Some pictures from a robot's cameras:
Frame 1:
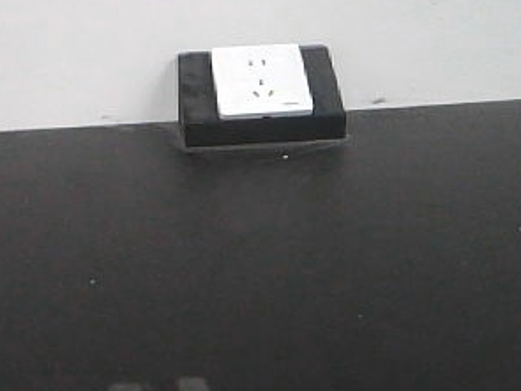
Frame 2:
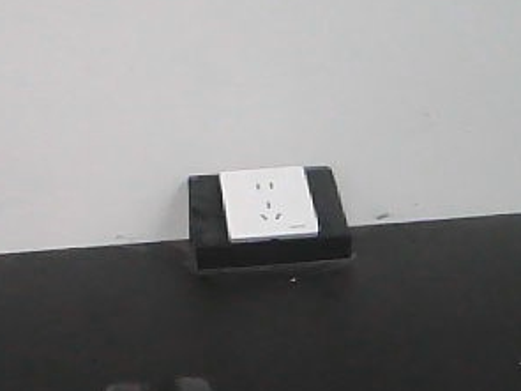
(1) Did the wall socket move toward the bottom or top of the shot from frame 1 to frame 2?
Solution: Bottom
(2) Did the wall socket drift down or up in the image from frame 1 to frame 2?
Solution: Down
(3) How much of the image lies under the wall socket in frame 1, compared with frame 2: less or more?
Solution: More
